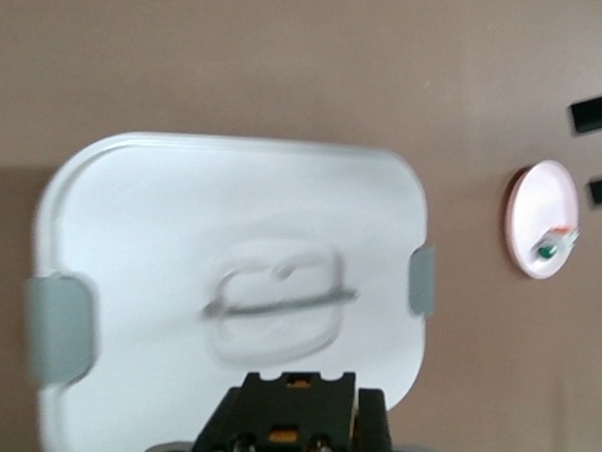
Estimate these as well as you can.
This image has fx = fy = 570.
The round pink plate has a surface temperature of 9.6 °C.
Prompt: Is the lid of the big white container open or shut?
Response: The lid is shut.

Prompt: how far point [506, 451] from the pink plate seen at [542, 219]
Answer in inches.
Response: 14.7

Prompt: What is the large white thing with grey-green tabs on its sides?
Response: It looks like a plastic storage box with a lid.

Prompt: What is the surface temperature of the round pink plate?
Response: 9.6 °C

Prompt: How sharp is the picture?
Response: Somewhat blurry

